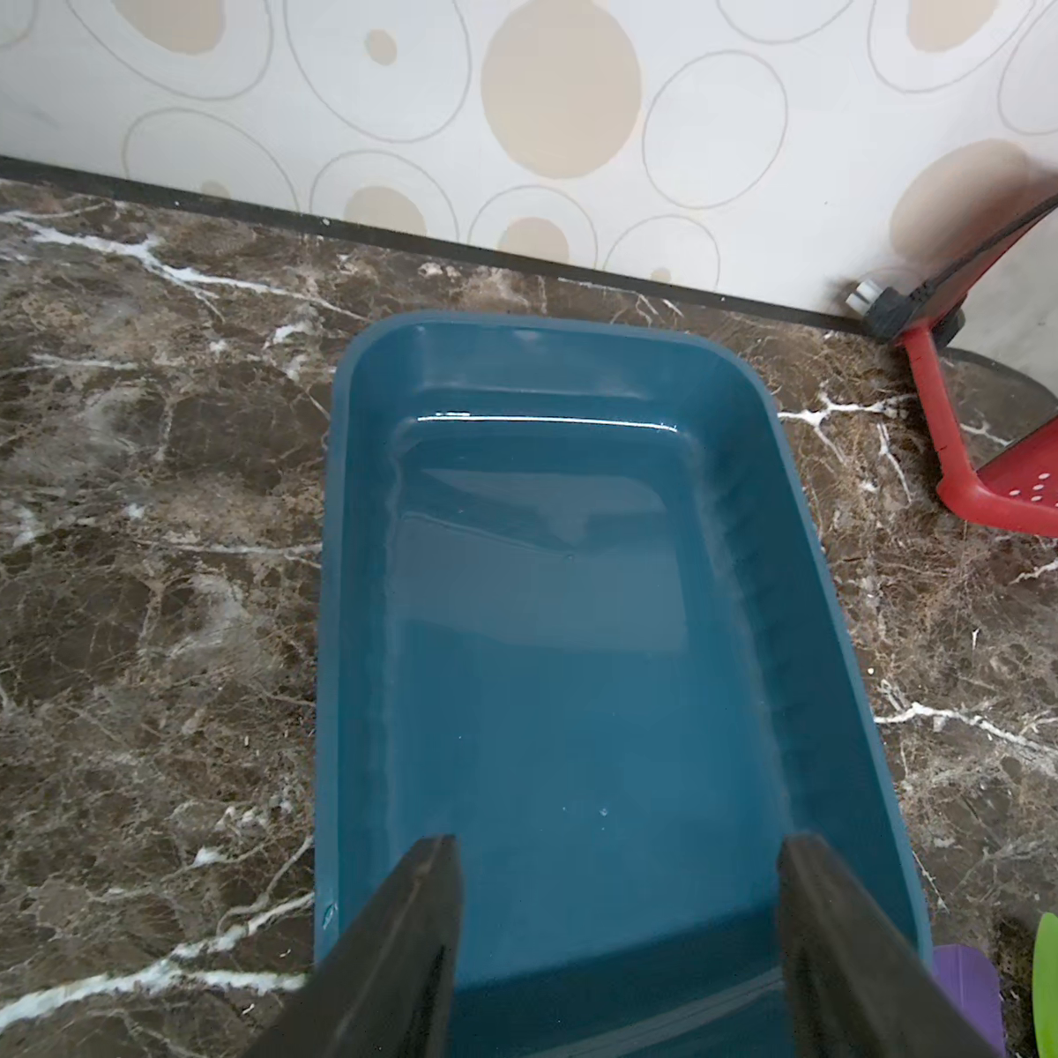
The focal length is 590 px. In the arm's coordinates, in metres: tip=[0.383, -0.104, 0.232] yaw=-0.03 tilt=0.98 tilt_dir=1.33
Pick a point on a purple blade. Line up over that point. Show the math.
Purple blade: pixel (967, 975)
Spot straight below the gripper: (476, 861)
Gap right in the image ≈ 0.262 m
Gap up in the image ≈ -0.051 m
Image right, in the arm's axes = (cos(yaw), sin(yaw)) = (cos(-0.03), sin(-0.03)) = (1.000, -0.030)
Image up, in the arm's axes = (-sin(yaw), cos(yaw)) = (0.030, 1.000)
Move = gap right * image right + gap up * image up = 0.262 * (1.000, -0.030) + (-0.051) * (0.030, 1.000) = (0.260, -0.059) m
Target = tip + move = (0.383, -0.104) + (0.260, -0.059) = (0.643, -0.163) m
Distance to move = sqrt(0.260^2 + (-0.059)^2) = 0.267 m
Lined up already (within 0.02 m)? 0.267 >= 0.02, so no
